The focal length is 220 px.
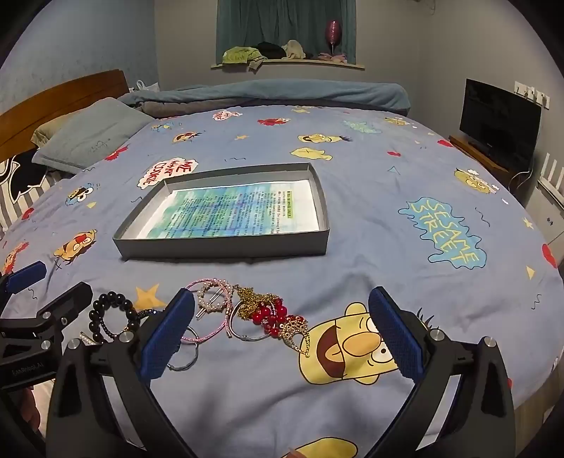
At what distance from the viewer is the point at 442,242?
0.829ft

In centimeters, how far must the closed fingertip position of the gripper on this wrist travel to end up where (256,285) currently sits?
9.5

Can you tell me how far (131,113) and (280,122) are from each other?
3.056 feet

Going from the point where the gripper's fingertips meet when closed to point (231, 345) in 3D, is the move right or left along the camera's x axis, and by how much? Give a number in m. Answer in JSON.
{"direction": "left", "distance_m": 0.045}

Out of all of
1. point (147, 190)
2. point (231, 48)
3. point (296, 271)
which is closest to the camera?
point (296, 271)

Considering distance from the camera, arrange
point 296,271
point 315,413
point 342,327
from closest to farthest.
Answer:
point 315,413 < point 342,327 < point 296,271

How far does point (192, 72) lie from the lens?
1.761 meters

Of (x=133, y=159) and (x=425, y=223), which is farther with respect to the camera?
(x=133, y=159)

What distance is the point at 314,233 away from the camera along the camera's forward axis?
22.4 centimetres

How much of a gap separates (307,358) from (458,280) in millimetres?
214

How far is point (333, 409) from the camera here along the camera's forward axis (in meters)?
0.133

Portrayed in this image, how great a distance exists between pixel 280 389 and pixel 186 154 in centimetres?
60.9

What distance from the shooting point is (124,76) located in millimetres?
1130

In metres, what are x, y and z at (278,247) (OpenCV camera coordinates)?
(-0.001, 0.017, 0.237)

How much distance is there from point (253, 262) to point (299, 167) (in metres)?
0.206

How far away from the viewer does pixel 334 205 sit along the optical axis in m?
0.326

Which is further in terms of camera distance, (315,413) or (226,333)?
(226,333)

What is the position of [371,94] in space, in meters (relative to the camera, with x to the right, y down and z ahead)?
(0.516, -0.766, 0.964)

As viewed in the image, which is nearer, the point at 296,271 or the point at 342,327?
the point at 342,327

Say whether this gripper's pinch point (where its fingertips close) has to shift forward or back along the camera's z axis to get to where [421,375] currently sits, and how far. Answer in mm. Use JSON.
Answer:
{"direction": "back", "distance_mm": 82}

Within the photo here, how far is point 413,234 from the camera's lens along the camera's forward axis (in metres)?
0.269

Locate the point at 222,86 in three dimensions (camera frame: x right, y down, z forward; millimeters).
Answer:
(-336, -861, 1047)

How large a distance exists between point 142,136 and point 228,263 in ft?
2.896

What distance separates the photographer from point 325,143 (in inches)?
21.84

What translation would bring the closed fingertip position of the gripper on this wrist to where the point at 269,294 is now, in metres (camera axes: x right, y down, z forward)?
(-0.011, 0.026, 0.079)

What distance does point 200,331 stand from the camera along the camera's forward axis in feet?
0.617

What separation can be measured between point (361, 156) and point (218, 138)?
449 millimetres
